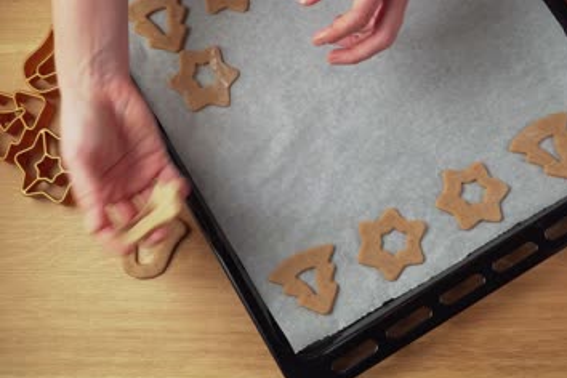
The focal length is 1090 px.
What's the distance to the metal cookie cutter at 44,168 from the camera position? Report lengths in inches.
about 41.8 in
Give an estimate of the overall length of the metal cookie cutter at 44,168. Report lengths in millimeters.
about 68 mm
